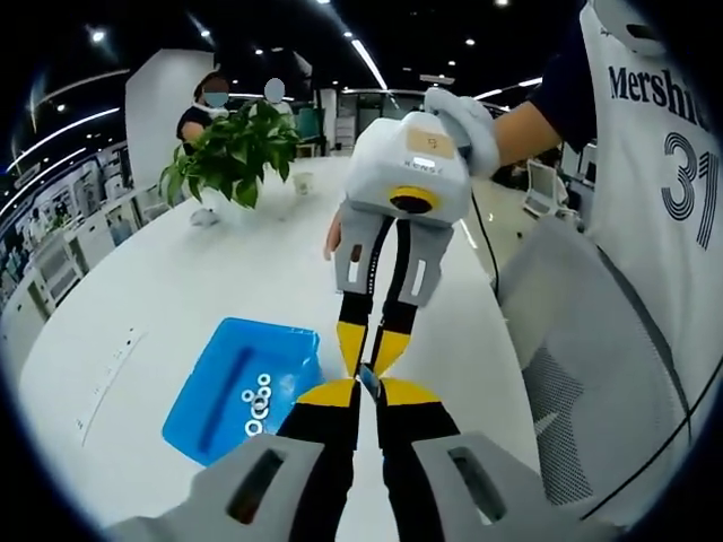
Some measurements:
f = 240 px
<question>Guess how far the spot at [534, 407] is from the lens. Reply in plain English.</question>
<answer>About 0.230m.</answer>
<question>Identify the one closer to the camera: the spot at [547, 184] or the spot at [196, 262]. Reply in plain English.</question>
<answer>The spot at [196, 262] is closer.</answer>
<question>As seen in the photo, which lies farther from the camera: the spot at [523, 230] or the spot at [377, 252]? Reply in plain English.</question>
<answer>The spot at [523, 230], by depth.</answer>
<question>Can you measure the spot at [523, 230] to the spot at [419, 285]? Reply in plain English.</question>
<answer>Looks like 3.061m.</answer>
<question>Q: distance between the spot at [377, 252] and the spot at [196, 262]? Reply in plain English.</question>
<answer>It comes to 0.470m.</answer>
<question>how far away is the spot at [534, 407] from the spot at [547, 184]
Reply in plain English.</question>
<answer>That's roughly 2.260m.</answer>
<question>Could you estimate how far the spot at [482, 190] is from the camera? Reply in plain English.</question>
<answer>Maybe 3.854m.</answer>
